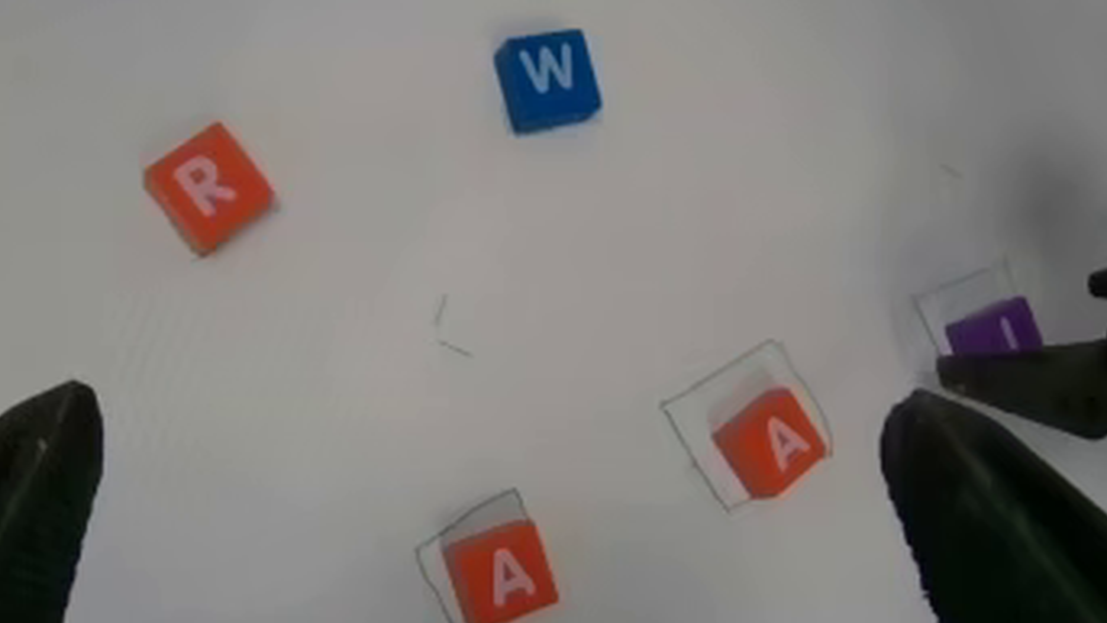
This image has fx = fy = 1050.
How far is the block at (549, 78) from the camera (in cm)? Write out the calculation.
True size ≈ 3.3 cm
Edges: (504, 90), (592, 68)
Size in the image = √((592 - 504)² + (90 - 68)²) = 91 px
Distance = focal length × true size / size in the image = 1050 × 3.3 / 91 = 38.1 cm
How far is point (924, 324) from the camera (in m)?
0.416
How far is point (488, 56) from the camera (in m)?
0.373
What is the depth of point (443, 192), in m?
0.364
